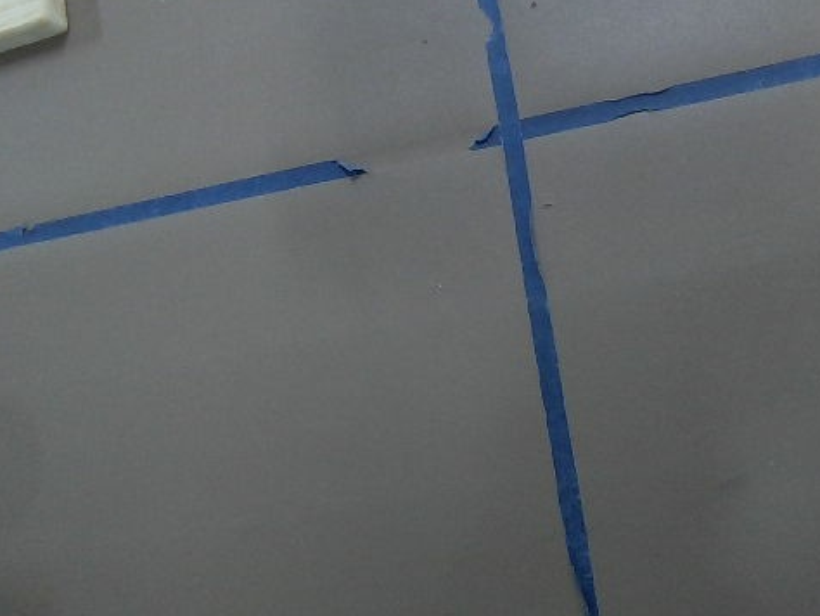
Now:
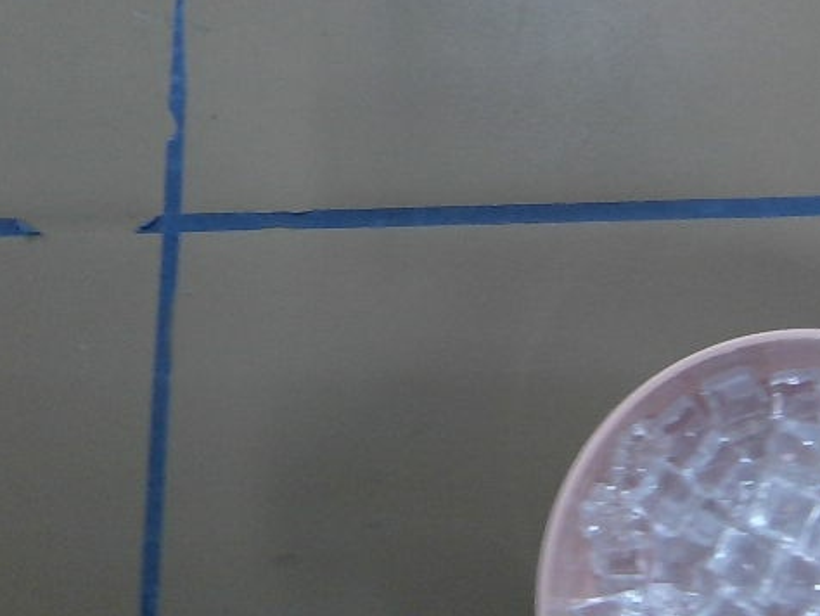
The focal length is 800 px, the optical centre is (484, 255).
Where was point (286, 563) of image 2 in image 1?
[732, 486]
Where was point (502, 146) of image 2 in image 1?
out of view
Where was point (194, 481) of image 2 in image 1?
[602, 412]
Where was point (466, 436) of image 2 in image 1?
out of view
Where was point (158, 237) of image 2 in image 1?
[498, 151]
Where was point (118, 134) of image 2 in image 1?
[428, 47]
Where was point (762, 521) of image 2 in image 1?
out of view
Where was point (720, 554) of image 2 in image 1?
out of view
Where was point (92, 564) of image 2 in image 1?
[503, 523]
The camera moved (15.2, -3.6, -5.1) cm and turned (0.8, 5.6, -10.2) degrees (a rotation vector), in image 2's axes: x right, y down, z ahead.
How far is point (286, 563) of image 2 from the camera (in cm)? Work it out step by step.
Same point in image 1: (732, 486)
Lens distortion: small
Without the rotation = (732, 486) rotated by (-0.8, -5.6, 10.2) degrees = (605, 526)
Shift in x = 605 - 286 = 319 px
Pixels from centre = 605 - 484 = 121 px
Depth = (focal length × move right - pixels from centre × move ahead) / shift = (800 × 15.2 - 121 × (-5.1)) / 319 = (12160 - (-617.1)) / 319 = 12777.1 / 319 = 40.1 cm
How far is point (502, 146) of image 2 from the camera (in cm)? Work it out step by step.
Same point in image 1: out of view, so can't triangulate
Estimated depth ≈ 41.7 cm
